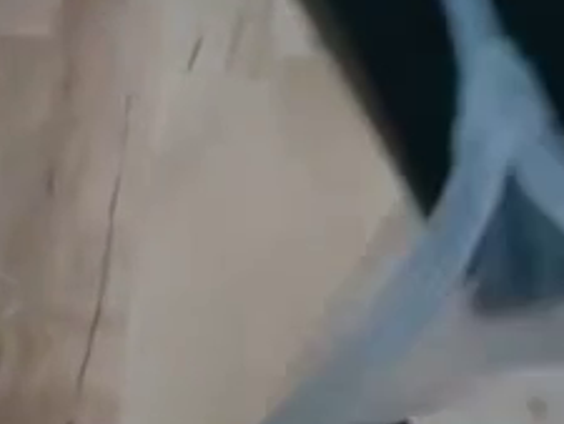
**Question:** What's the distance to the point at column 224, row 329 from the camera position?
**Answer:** Approx. 10.6 in

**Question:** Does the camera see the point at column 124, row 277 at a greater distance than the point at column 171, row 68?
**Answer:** No

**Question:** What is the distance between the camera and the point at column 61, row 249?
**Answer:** Approx. 11.5 in

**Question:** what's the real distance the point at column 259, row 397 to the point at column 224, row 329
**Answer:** Approx. 1.1 in

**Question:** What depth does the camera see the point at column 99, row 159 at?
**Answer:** Approx. 12.6 in

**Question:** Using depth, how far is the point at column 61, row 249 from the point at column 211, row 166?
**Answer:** Approx. 2.4 in

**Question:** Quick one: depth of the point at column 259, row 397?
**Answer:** Approx. 10.0 in

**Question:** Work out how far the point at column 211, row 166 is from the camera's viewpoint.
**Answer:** Approx. 12.6 in

